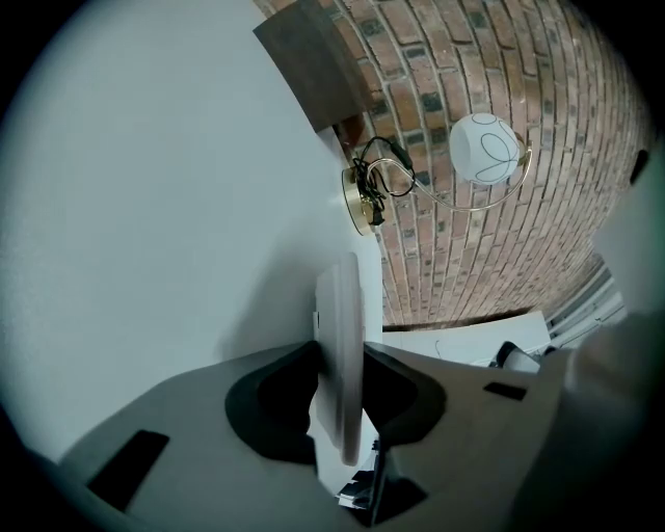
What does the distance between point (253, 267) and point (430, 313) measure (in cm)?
113.3

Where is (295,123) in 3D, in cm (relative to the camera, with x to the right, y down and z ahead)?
(-4.6, -17.4, 15.2)

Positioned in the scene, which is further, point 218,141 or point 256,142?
point 256,142

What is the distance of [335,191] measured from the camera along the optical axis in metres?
0.234

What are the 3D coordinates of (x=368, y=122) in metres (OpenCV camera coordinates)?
(0.078, -0.311, 0.270)

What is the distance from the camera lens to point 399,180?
0.363m

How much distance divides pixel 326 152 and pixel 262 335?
10.74 inches

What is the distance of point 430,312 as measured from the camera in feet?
2.978

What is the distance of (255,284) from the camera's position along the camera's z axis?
0.088 metres

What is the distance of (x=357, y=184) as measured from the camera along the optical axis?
26.3 centimetres

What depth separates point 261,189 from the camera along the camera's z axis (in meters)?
0.102

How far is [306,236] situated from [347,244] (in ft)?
0.376

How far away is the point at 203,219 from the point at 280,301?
69 millimetres

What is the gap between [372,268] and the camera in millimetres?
402

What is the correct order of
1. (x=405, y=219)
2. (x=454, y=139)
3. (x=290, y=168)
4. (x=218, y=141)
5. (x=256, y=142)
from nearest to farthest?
(x=218, y=141)
(x=256, y=142)
(x=290, y=168)
(x=454, y=139)
(x=405, y=219)

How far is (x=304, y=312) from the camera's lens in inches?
5.00

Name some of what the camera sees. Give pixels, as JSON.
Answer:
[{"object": "calculator", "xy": [340, 311]}]

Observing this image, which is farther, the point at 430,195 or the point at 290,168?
the point at 430,195
